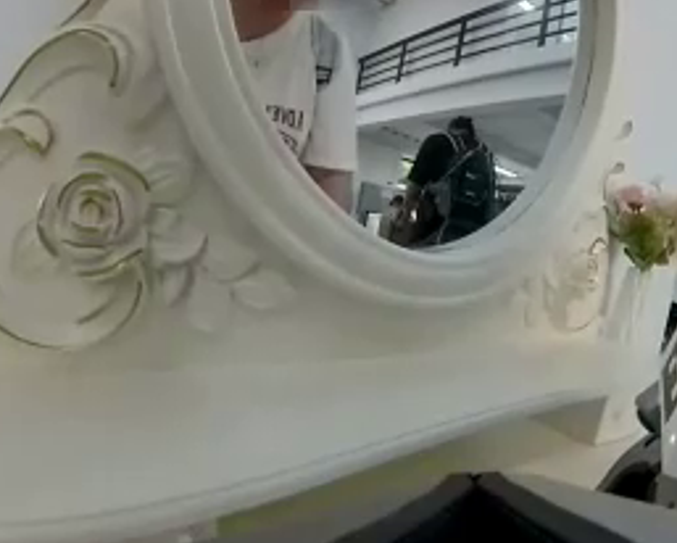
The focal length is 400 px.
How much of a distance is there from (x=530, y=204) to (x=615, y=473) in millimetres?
318

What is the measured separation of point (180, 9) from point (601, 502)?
0.296 metres

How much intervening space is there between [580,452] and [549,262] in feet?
0.744

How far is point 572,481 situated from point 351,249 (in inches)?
11.95

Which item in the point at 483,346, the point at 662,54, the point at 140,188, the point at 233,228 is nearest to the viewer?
the point at 140,188

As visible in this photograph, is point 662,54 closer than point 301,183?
No

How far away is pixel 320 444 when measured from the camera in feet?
0.672

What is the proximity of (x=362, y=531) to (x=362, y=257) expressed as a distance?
9.42 inches

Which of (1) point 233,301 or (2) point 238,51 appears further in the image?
(1) point 233,301

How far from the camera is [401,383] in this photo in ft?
0.984

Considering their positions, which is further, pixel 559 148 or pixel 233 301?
pixel 559 148

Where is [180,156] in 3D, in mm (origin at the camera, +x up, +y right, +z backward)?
(69, -99, -248)

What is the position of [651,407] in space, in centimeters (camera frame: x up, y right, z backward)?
(-7.5, 16.2, -16.1)

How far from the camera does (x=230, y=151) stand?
0.249 meters

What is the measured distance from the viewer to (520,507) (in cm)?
7.3

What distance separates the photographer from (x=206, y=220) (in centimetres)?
26.5

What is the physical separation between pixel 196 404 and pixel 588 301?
1.590 ft

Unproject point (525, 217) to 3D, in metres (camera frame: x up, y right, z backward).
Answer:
(0.064, 0.209, -0.414)

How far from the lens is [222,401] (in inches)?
9.67

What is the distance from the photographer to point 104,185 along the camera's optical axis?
0.221 m

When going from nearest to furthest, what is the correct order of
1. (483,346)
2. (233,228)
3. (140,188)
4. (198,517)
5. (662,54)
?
(198,517)
(140,188)
(233,228)
(483,346)
(662,54)

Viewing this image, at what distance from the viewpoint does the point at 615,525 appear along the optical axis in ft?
0.183

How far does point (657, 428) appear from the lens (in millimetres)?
157
